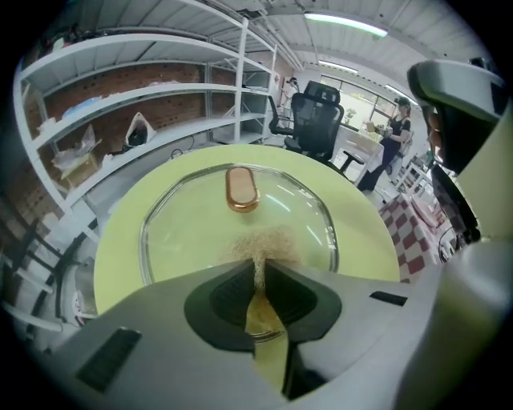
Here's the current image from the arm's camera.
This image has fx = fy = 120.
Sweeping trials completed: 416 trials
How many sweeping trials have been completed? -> A total of 416 trials have been completed.
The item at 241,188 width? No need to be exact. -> Looks like 33 millimeters.
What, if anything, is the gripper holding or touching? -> A brush-like object with pale bristles
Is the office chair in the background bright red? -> No, it is black.
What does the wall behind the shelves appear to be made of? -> The wall appears to be made of reddish-brown brick.
